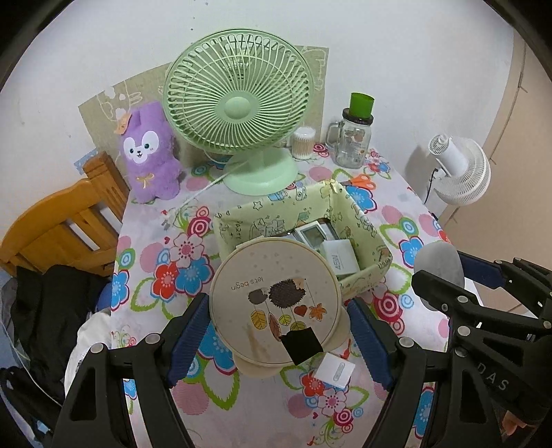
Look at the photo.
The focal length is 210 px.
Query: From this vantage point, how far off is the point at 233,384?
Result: 9.3 in or so.
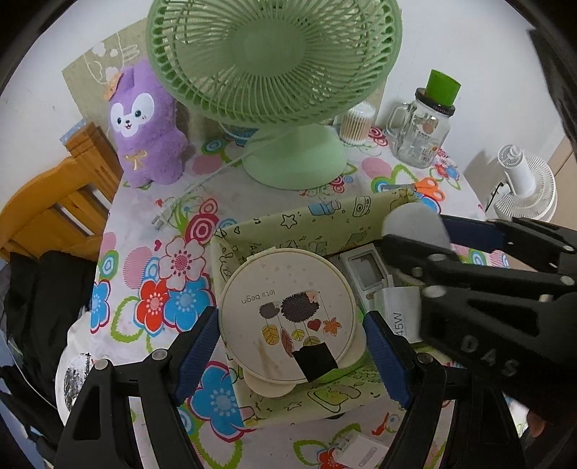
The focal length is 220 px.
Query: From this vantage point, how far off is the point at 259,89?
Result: 5.6 in or so.
